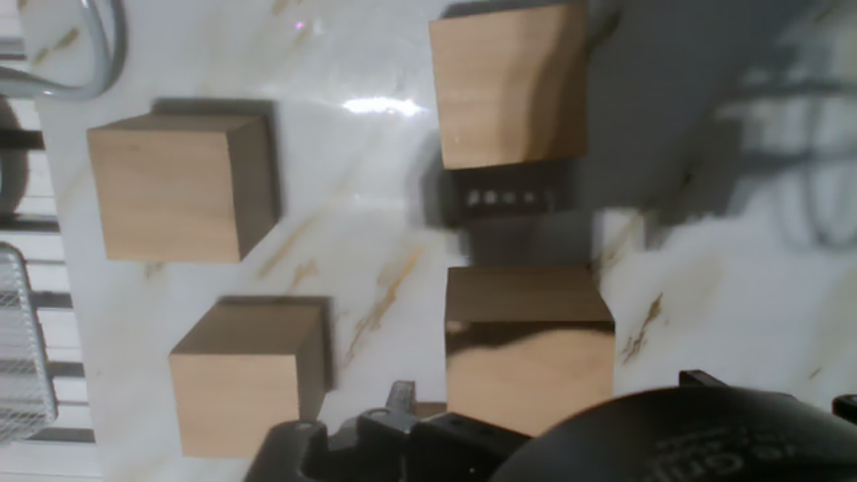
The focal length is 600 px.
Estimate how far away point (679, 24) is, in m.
0.286
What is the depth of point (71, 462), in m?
0.380
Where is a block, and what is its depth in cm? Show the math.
Location: (506, 54)
Endpoints: (437, 94), (585, 78)
Apparent size = sqrt((585 - 437)^2 + (94 - 78)^2) = 149 px
Real size: about 5.9 cm
Distance from the camera = focal length * real size / apparent size = 600 * 5.9 / 149 = 23.8 cm
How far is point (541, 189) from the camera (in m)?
0.314
